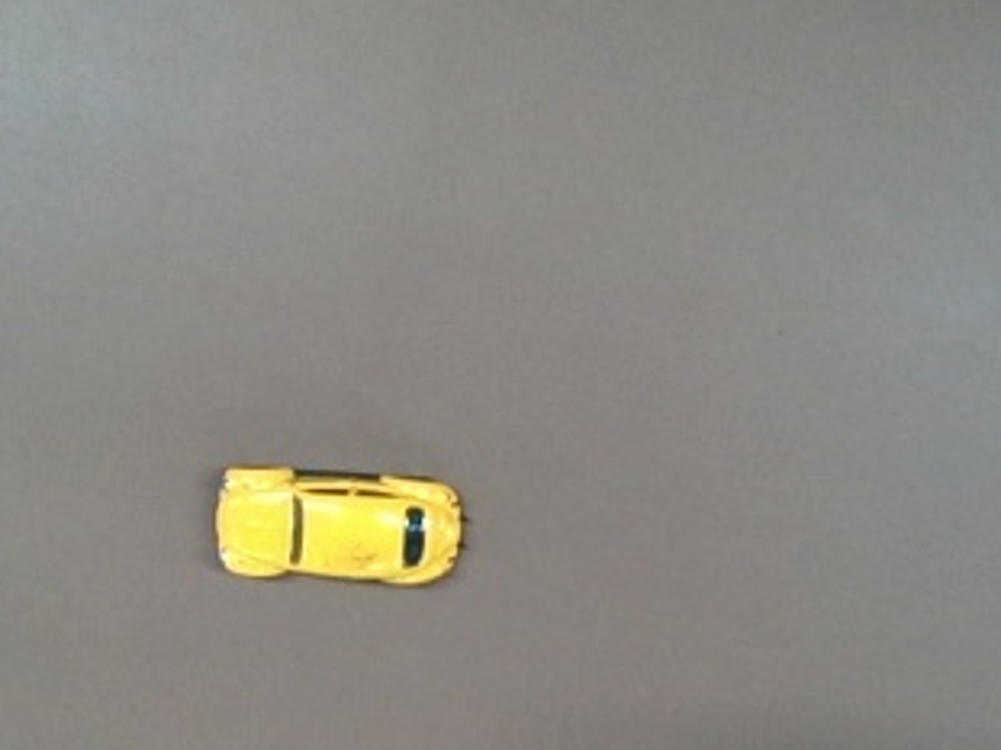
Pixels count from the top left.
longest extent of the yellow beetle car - 0.11 m.
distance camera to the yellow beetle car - 0.53 m.
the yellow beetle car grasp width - 0.04 m.
